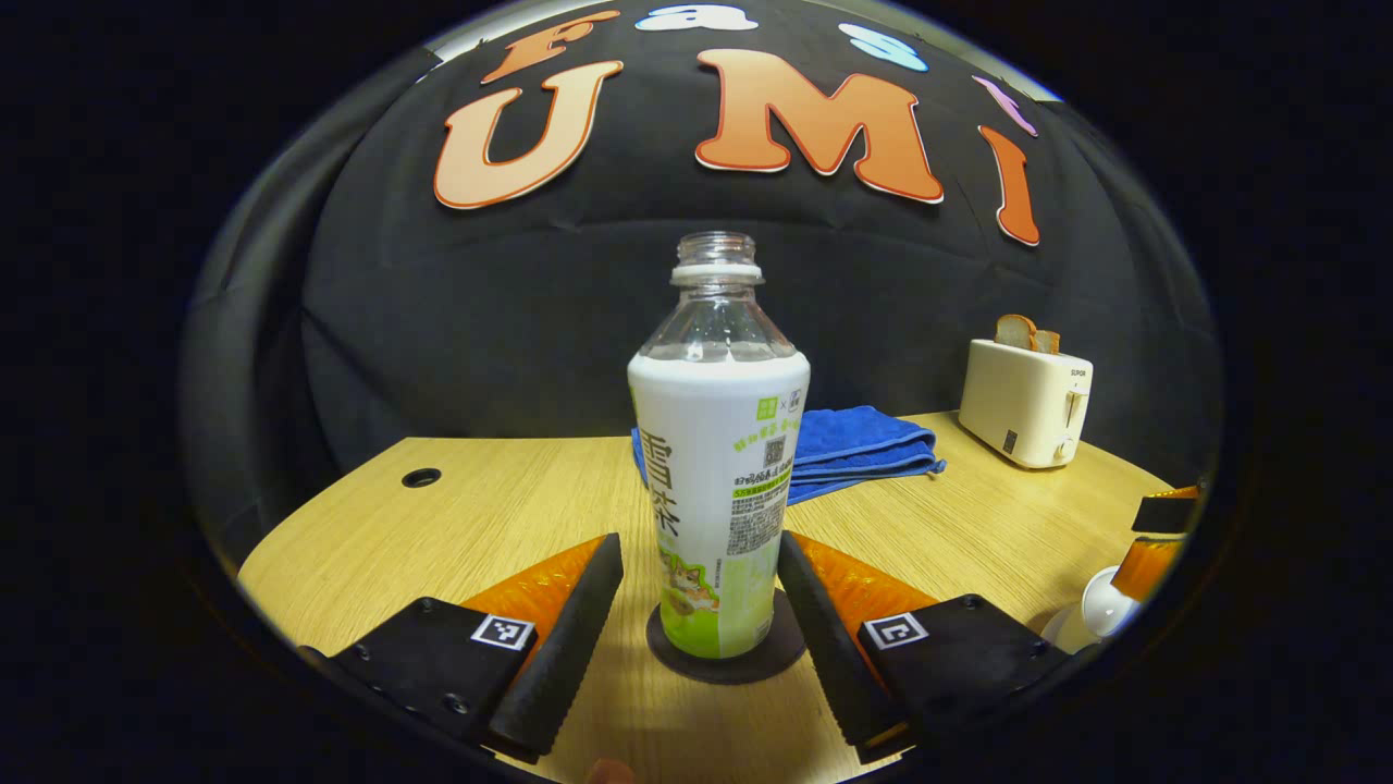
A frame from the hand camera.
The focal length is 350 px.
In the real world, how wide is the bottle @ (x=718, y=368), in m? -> 0.047 m.
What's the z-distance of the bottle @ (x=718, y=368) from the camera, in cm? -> 8.6 cm.
